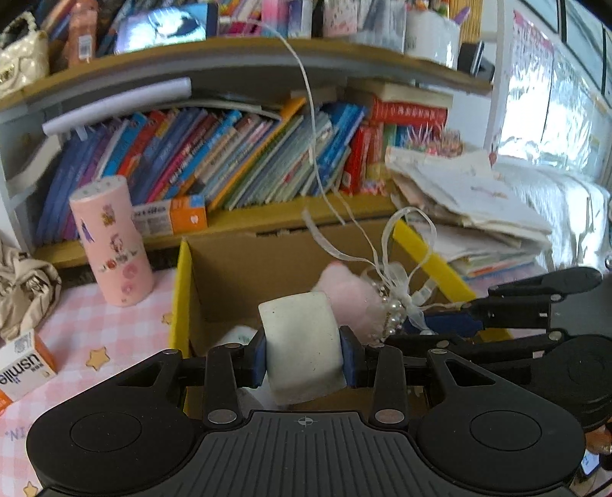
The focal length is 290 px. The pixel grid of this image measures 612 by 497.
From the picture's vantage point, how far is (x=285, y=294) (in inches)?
12.88

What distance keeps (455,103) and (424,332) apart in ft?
2.042

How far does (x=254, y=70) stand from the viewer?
1.488 feet

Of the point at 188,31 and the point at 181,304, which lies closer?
the point at 181,304

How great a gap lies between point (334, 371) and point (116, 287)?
1.068ft

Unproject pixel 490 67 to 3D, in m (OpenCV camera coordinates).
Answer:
(0.389, -0.416, 0.401)

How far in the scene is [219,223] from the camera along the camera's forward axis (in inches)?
17.66

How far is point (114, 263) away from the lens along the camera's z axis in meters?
0.298

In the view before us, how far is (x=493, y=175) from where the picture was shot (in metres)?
0.521

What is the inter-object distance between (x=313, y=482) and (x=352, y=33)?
460 mm

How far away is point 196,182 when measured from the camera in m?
0.444

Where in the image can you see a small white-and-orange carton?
(23, 363)

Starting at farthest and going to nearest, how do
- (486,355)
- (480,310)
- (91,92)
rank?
(91,92)
(480,310)
(486,355)

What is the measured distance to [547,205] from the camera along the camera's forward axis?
845 millimetres

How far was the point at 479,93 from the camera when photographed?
18.32 inches

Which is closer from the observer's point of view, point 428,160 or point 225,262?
point 225,262

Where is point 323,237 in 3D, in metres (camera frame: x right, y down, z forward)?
(0.018, -0.029, 0.303)

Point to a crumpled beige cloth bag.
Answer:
(27, 283)

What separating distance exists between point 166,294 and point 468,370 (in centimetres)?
38.0
